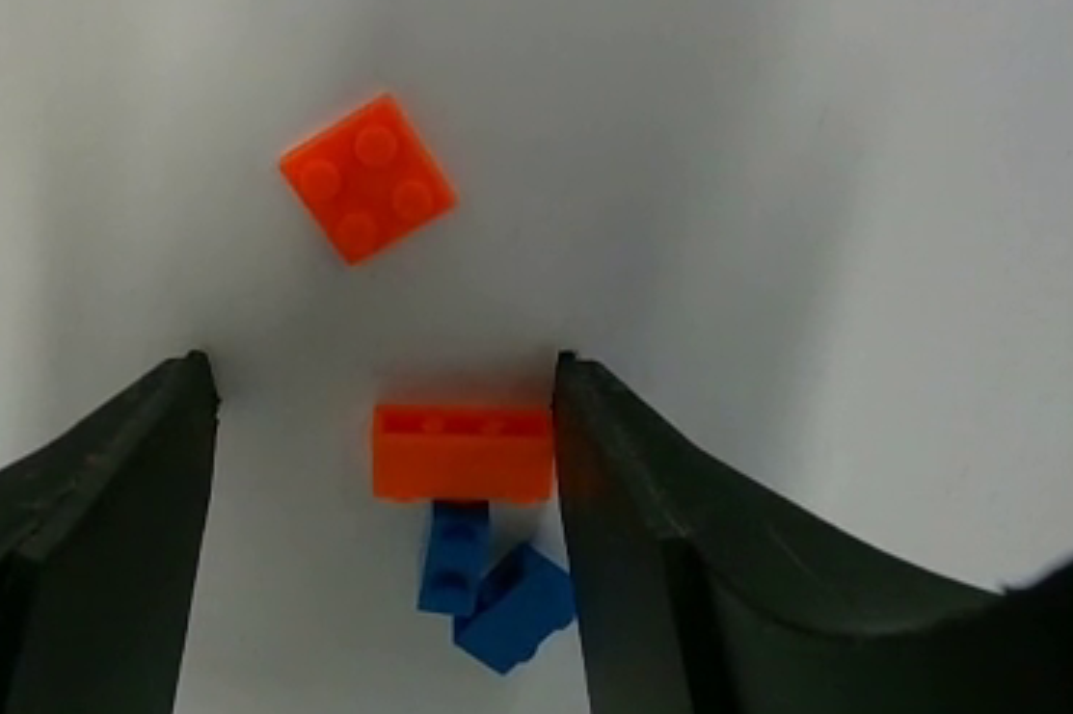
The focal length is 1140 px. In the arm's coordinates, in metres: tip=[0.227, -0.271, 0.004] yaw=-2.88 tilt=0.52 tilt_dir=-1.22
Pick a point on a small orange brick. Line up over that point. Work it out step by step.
Small orange brick: at (365, 177)
Going straight down, the gripper lands at: (379, 379)
Gap right in the image ≈ 0.000 m
Gap up in the image ≈ 0.029 m
Image right, in the arm's axes = (cos(yaw), sin(yaw)) = (cos(-2.88), sin(-2.88)) = (-0.966, -0.259)
Image up, in the arm's axes = (-sin(yaw), cos(yaw)) = (0.259, -0.966)
Move = gap right × image right + gap up × image up = 0.000 × (-0.966, -0.259) + 0.029 × (0.259, -0.966) = (0.008, -0.028) m
New position = tip + move = (0.227, -0.271) + (0.008, -0.028) = (0.235, -0.299) m
Length of the move = √(0.008² + (-0.028)²) = 0.029 m
Lined up before moving (within 0.02 m)? 0.029 ≥ 0.02, so no
